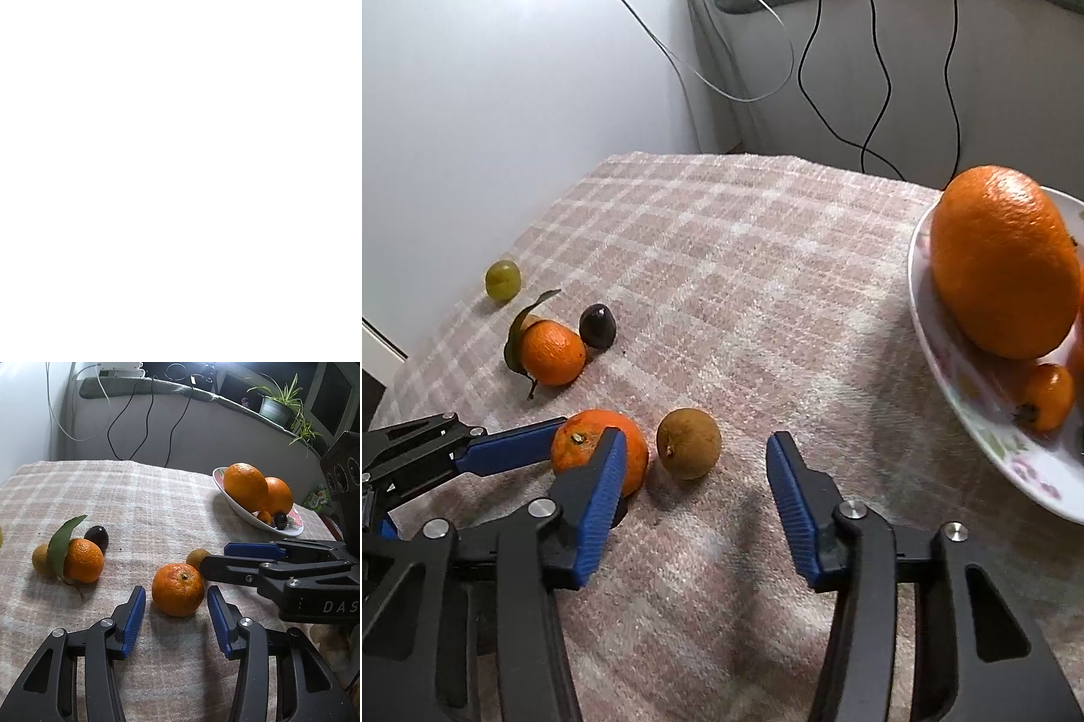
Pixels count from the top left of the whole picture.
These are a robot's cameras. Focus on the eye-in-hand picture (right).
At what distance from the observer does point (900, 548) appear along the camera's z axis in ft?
0.23

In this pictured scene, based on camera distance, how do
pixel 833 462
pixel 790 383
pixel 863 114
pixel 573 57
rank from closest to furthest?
1. pixel 833 462
2. pixel 790 383
3. pixel 573 57
4. pixel 863 114

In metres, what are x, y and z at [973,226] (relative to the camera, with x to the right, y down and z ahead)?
(0.081, -0.041, 0.092)

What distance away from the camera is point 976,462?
0.372 feet

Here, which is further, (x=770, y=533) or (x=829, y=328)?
(x=829, y=328)

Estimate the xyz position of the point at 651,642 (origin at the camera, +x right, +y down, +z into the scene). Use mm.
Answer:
(-24, 105, 105)

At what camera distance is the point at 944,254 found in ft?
0.35

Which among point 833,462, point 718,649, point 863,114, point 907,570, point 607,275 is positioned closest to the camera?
point 907,570

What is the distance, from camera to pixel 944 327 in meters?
0.12

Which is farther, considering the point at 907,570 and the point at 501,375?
the point at 501,375

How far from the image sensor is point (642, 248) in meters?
0.24

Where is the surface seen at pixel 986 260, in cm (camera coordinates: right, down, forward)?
(8.4, -3.0, 9.0)

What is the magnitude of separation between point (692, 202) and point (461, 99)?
285mm

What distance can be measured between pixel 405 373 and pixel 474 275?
13.6 centimetres

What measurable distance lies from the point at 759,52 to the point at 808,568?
1.994ft

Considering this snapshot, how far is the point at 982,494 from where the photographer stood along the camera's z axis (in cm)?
10.6

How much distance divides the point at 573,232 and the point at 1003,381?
32.4 centimetres

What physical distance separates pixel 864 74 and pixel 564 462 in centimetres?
52.0

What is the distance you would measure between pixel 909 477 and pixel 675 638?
104 millimetres

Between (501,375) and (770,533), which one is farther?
(501,375)

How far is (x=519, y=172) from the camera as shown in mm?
325

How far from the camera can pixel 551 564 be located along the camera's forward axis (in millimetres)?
62

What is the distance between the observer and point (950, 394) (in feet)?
0.32
